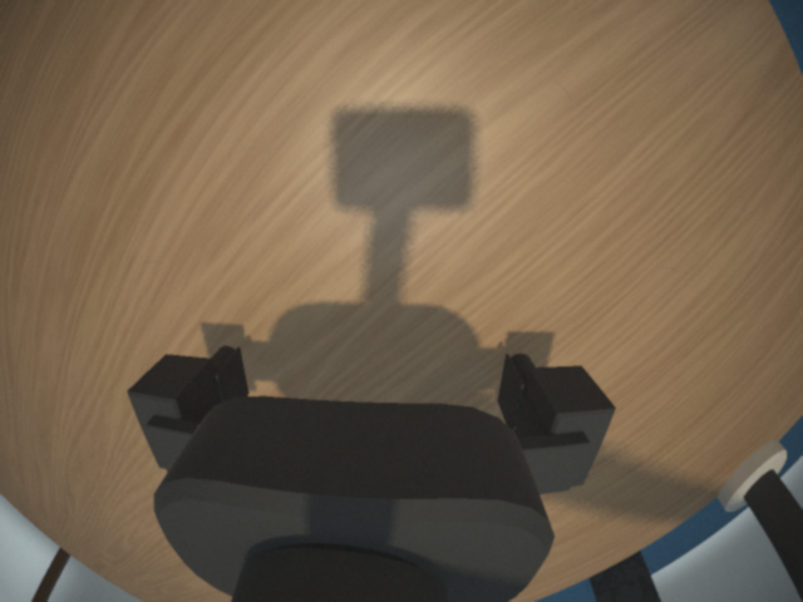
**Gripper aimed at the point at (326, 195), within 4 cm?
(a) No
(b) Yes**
(a) No

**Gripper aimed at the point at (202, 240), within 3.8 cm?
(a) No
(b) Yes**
(a) No

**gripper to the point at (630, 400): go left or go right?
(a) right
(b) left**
(a) right

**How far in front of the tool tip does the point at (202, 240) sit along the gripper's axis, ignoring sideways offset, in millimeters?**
9 mm

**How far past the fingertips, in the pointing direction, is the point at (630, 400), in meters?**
0.013 m

